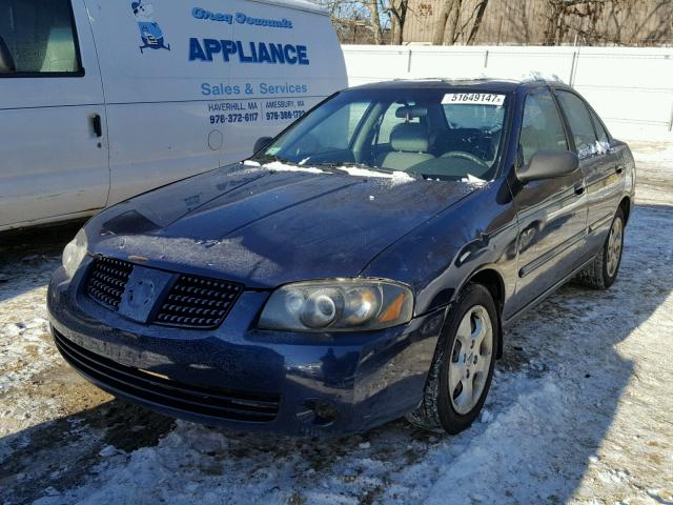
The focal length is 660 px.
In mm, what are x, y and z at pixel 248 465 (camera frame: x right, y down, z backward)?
(-359, 870, -2682)

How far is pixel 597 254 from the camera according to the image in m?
4.82

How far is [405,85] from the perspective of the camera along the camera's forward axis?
13.6 feet

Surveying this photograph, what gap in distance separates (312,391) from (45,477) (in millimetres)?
1163

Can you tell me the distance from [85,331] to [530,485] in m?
1.89

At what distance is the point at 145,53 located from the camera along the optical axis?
18.0 ft

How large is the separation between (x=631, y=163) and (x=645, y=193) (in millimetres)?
4648

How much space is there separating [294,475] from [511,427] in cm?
104

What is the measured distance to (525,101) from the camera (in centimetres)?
380

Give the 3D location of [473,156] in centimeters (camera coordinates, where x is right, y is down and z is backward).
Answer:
(74, -52, -353)

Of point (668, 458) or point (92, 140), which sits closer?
point (668, 458)

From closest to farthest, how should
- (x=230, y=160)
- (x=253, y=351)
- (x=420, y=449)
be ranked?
(x=253, y=351), (x=420, y=449), (x=230, y=160)

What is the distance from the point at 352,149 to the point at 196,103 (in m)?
2.56

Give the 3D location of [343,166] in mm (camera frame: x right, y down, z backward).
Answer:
(38, -482, -3688)

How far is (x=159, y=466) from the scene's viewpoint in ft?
8.69

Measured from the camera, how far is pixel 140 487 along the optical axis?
2518 millimetres

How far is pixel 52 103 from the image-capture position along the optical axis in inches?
189

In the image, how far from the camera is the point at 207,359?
7.75ft

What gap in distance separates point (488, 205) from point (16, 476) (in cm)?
233

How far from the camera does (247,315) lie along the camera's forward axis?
7.80ft

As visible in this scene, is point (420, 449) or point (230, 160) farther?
point (230, 160)

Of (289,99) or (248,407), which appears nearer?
(248,407)

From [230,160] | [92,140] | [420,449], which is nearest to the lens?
[420,449]
